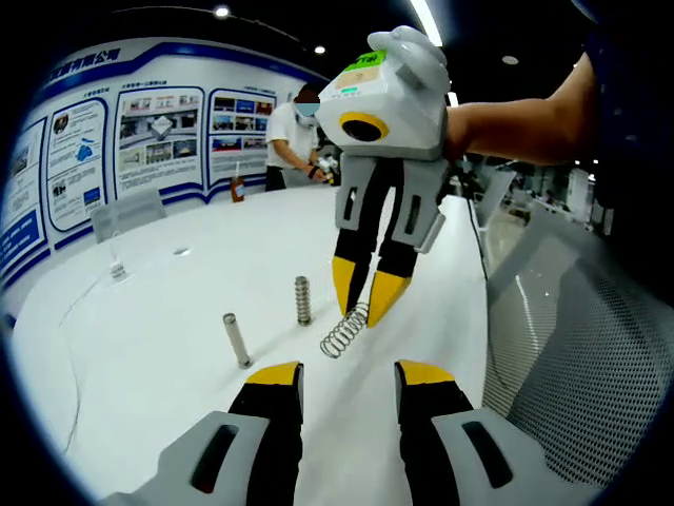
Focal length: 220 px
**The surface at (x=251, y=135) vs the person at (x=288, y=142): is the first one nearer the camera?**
nope

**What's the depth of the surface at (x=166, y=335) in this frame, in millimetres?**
194 mm

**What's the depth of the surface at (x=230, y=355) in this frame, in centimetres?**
19.0 cm

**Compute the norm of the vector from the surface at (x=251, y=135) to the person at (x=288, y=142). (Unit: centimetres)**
126.4 cm

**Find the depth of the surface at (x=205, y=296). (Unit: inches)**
10.9 in

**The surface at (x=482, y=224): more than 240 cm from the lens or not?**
nope

